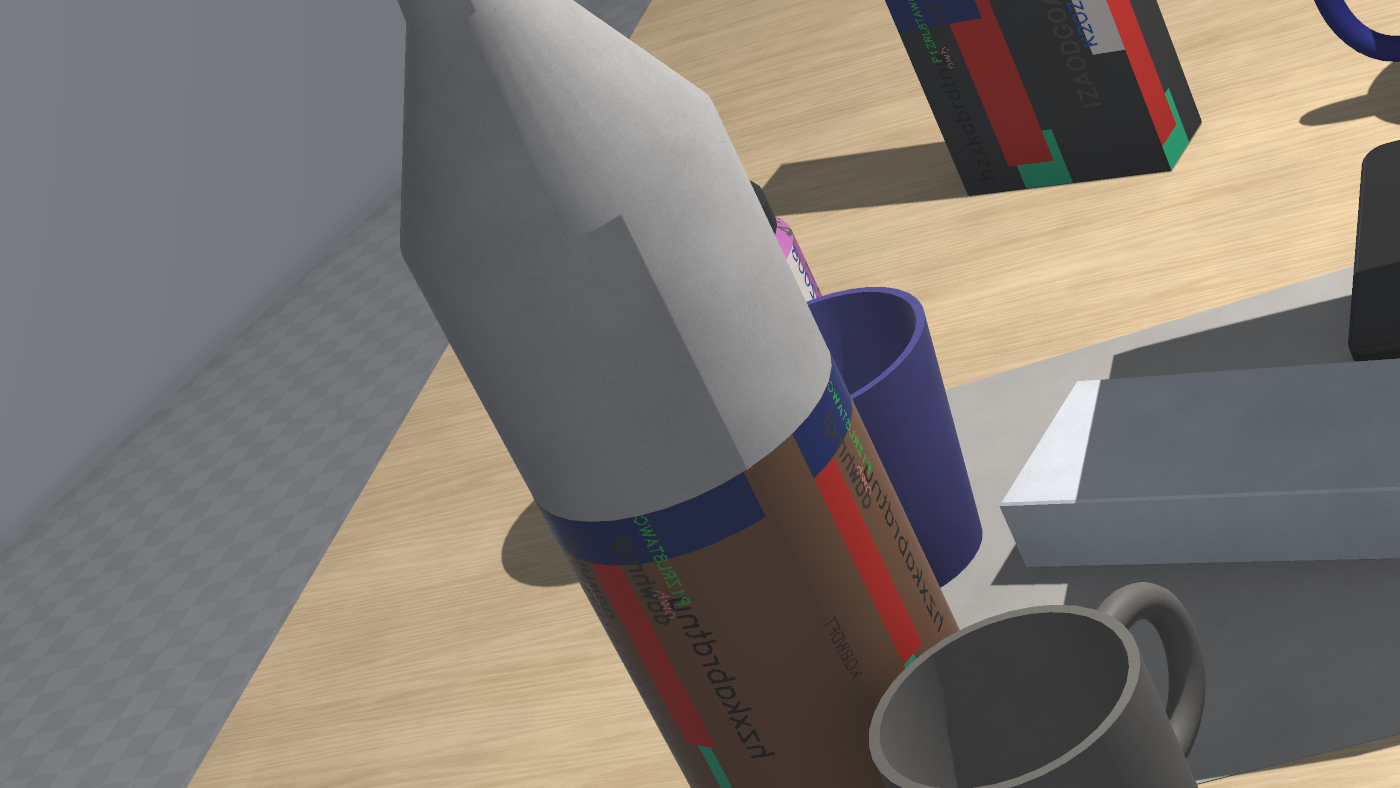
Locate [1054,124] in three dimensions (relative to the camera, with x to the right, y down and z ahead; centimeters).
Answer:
(14.2, -10.8, 108.2)

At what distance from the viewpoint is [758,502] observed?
0.69 metres

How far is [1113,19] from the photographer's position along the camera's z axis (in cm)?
103.8

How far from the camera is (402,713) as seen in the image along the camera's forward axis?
0.97 meters

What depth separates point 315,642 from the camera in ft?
3.41

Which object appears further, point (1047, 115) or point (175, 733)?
point (175, 733)

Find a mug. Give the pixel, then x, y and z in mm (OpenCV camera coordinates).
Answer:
(1047, 701), at (94, 83, 728)

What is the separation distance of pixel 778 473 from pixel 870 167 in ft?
1.71

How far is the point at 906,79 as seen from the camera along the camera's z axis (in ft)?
4.12

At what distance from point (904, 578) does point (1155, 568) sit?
15.4 centimetres

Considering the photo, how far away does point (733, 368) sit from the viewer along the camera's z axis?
0.67 m

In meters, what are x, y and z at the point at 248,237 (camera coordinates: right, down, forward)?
(-0.593, -0.206, 3.549)

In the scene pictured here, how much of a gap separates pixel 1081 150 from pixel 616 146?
18.39 inches

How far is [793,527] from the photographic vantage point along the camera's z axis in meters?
0.69

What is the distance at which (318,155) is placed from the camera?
3.64 metres

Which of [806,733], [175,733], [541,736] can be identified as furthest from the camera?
[175,733]

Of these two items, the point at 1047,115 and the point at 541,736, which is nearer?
the point at 541,736

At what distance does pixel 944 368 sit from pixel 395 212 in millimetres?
2719
